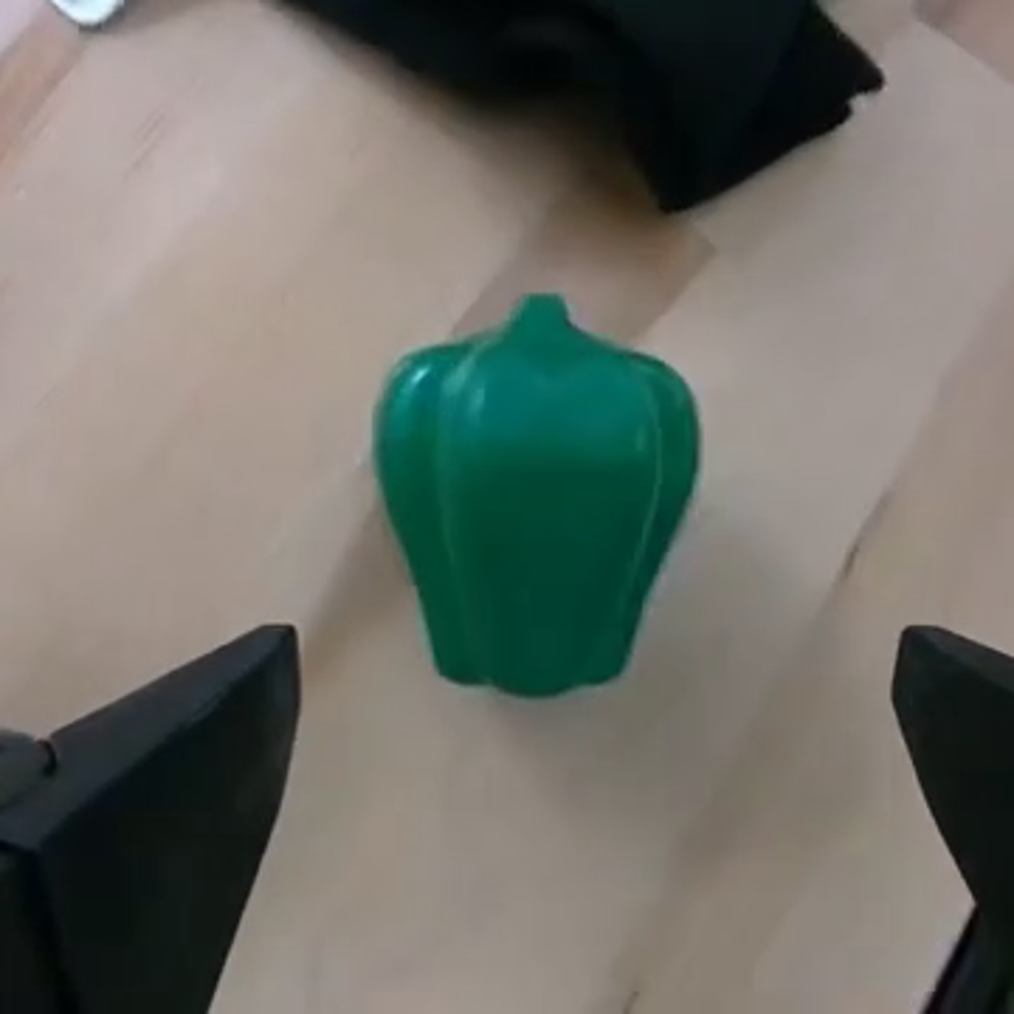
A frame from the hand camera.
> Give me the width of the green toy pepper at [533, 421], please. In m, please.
Somewhere near 0.044 m.
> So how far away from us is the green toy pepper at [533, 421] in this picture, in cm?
12.0 cm from the camera.
